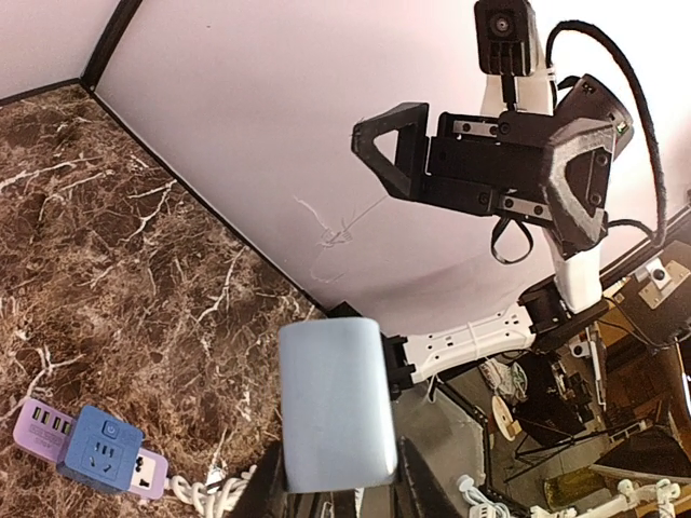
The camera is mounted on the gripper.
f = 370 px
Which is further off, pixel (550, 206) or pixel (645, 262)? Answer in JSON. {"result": "pixel (645, 262)"}
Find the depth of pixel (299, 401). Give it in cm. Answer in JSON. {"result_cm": 8.2}
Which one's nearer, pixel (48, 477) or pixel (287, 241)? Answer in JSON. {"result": "pixel (48, 477)"}
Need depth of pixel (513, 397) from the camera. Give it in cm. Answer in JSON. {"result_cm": 308.5}
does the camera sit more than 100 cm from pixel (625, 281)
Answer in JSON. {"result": false}
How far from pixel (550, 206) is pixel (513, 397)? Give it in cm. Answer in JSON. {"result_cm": 359.8}
